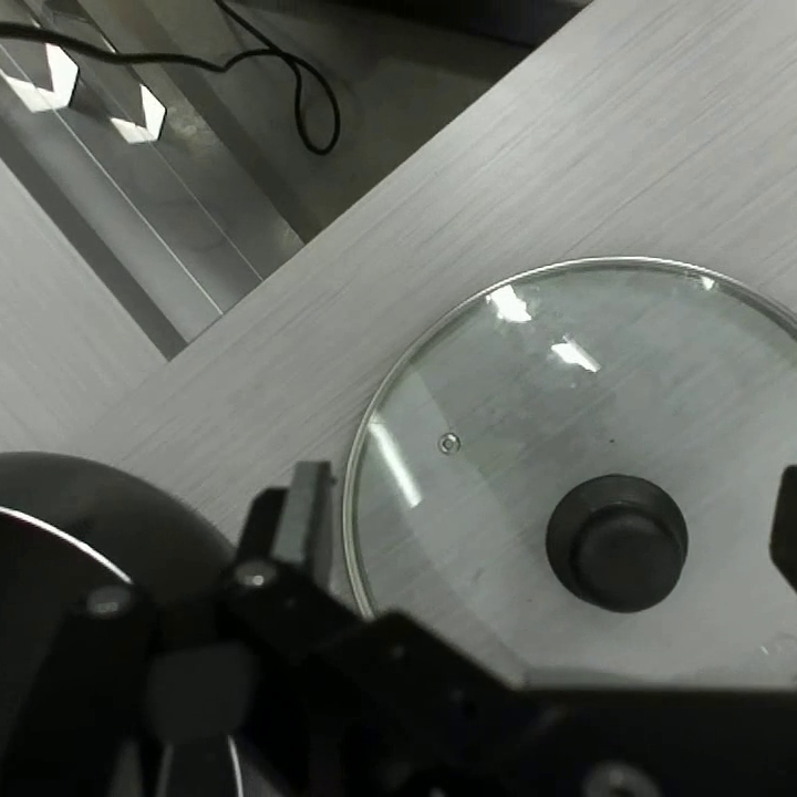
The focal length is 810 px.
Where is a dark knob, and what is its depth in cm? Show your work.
Pixel: (614, 538)
Edge pixels: (550, 519), (683, 563)
Span in the image = √((683 - 550)² + (563 - 519)²) = 140 px
True span ≈ 5.7 cm
Depth = focal length × true span / span in the image = 810 × 5.7 / 140 = 33.0 cm
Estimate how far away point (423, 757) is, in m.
0.08
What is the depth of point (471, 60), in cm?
119.6
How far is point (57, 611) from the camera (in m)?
0.42
